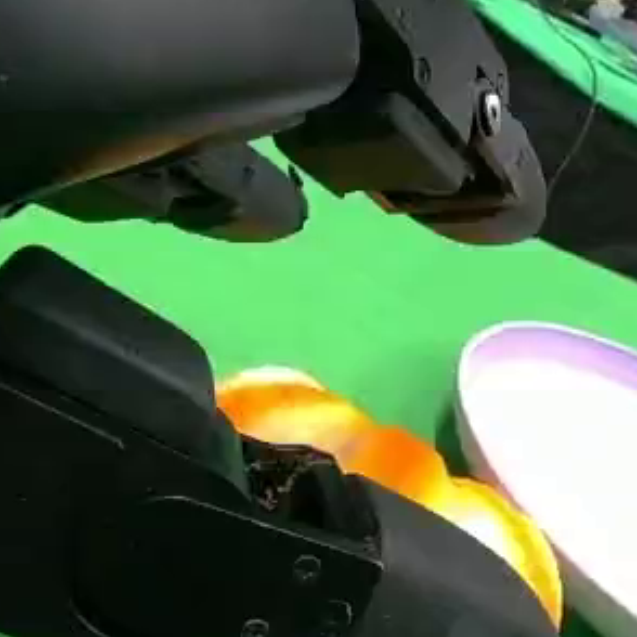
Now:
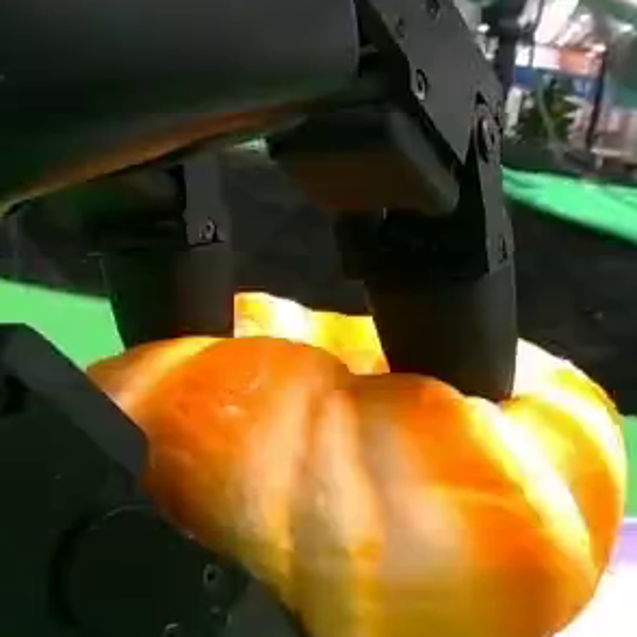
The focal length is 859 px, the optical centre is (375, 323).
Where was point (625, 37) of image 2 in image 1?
out of view
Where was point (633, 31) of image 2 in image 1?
out of view
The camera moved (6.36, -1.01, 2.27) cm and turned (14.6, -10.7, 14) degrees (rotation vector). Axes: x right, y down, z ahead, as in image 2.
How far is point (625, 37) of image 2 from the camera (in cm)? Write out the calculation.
Same point in image 1: out of view, so can't triangulate
Depth: about 157.0 cm
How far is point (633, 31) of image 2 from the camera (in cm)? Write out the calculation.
Same point in image 1: out of view, so can't triangulate
Depth: about 154.6 cm
